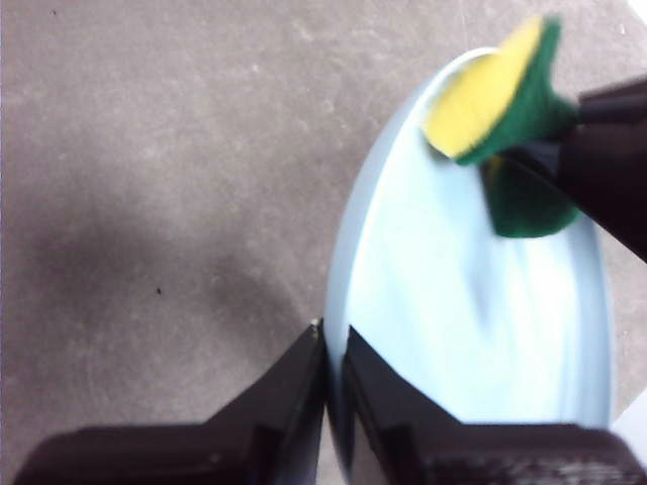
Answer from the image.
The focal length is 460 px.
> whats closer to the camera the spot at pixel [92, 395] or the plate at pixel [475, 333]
The plate at pixel [475, 333] is closer.
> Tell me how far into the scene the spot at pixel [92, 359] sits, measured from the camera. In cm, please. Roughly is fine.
Around 27 cm.
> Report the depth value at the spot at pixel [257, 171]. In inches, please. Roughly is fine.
Roughly 14 in.
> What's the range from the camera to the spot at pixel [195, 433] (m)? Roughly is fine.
Close to 0.06 m.
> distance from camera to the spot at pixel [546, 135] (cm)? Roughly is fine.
18 cm from the camera.
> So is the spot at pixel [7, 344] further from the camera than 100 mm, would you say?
yes
